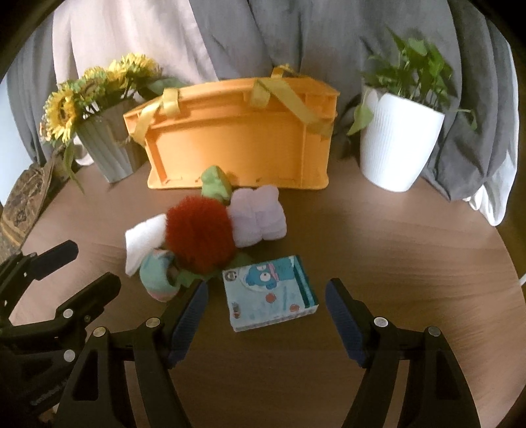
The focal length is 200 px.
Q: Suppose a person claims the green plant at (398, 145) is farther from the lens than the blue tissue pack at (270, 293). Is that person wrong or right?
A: right
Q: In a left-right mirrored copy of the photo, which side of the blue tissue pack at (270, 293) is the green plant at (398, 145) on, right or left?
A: left
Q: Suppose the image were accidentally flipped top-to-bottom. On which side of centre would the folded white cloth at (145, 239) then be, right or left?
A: left
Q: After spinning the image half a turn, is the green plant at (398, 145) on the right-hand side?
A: no
